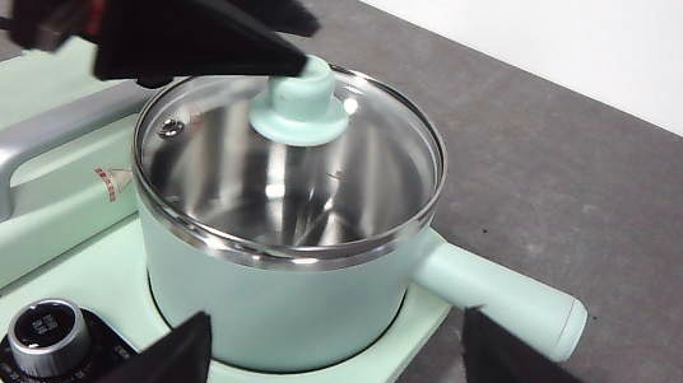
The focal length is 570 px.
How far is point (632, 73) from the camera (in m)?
0.647
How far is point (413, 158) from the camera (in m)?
0.306
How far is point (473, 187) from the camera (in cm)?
52.6
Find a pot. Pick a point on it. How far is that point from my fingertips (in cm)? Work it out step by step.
Where the fingertips would meet: at (340, 329), depth: about 12.3 cm
Pot: at (319, 272), depth: about 24.5 cm
Ahead = object depth - fingertip depth = 24.5 - 12.3 = 12.2 cm
Right of the fingertips: about -0.8 cm
Down from the fingertips: about 0.5 cm
Total distance = sqrt(ahead^2 + right^2 + down^2) = sqrt(12.2^2 + (-0.8)^2 + 0.5^2) = 12.2 cm
